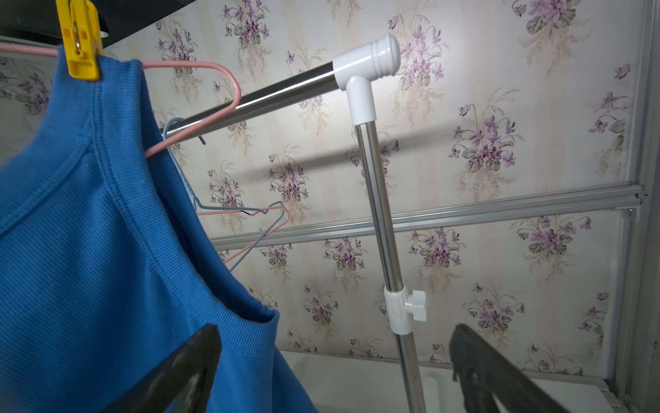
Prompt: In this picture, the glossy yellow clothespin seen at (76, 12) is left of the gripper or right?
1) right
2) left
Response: 2

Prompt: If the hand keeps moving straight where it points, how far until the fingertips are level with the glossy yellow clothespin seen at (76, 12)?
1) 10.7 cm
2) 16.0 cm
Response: 1

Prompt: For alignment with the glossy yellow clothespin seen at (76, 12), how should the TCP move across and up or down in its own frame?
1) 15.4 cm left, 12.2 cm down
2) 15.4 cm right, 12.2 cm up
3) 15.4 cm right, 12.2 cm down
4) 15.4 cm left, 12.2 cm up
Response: 4

